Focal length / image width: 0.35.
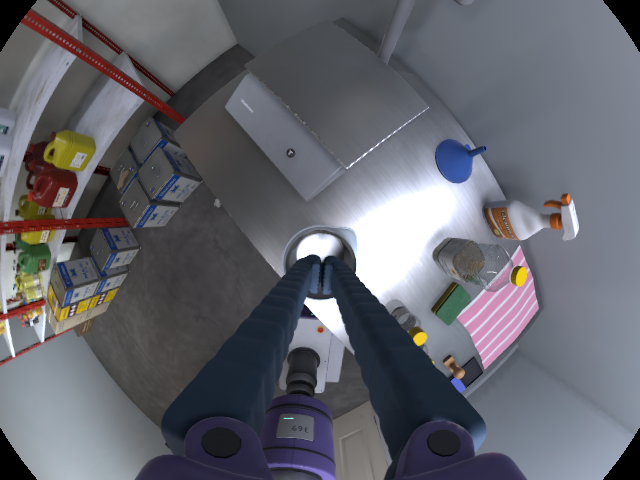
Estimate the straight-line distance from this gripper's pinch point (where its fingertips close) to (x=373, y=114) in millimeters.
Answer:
295

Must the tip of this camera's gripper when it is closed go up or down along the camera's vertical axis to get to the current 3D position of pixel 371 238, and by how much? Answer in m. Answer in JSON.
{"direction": "up", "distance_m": 0.048}

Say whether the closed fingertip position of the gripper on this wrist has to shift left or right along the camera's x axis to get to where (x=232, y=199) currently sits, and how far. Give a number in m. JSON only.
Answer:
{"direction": "left", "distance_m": 0.198}

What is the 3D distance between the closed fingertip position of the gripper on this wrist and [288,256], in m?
0.059

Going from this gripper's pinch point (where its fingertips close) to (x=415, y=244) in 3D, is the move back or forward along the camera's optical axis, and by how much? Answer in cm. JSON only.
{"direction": "forward", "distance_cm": 18.1}

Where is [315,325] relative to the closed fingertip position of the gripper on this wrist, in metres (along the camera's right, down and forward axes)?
(-0.027, 0.431, 0.881)

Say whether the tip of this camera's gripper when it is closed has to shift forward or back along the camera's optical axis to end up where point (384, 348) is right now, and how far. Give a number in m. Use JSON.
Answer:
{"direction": "back", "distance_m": 0.208}

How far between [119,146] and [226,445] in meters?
2.198

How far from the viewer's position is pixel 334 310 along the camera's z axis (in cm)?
49.2

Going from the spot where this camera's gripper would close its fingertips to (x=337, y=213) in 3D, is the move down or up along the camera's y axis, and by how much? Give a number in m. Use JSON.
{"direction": "up", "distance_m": 0.101}

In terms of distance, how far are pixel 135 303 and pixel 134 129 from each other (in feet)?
4.835

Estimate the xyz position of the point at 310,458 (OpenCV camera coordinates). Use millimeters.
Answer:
(-28, 648, 437)

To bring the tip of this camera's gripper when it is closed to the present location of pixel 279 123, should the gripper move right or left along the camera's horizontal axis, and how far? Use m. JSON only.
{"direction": "left", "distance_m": 0.079}

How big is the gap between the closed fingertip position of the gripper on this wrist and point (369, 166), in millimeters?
286

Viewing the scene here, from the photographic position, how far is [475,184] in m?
0.469

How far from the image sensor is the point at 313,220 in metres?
0.475

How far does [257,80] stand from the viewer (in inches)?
14.41

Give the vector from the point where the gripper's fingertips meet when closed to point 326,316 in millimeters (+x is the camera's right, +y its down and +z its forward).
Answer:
(13, 131, 193)

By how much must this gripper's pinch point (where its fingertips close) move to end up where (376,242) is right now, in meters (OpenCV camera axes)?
(0.122, -0.039, 0.180)

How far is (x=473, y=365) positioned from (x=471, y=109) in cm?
73.0
